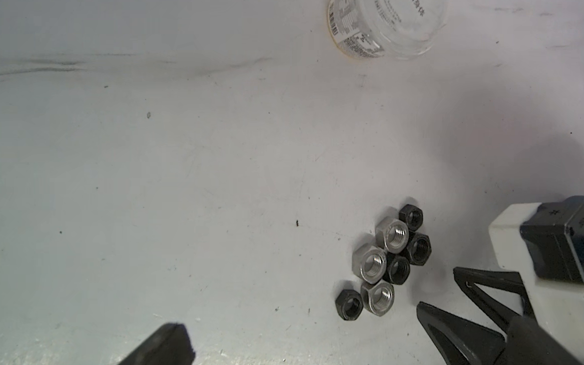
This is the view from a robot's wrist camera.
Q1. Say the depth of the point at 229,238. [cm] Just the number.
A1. 22

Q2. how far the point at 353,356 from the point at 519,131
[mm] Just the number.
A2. 260

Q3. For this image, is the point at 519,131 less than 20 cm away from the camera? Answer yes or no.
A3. No.

